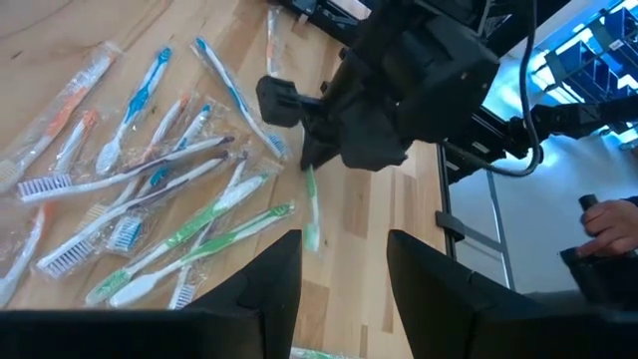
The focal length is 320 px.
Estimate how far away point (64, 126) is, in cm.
28.3
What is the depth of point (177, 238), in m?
0.286
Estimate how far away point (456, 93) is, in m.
0.228
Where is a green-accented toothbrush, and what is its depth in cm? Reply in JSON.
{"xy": [138, 288], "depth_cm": 25.3}
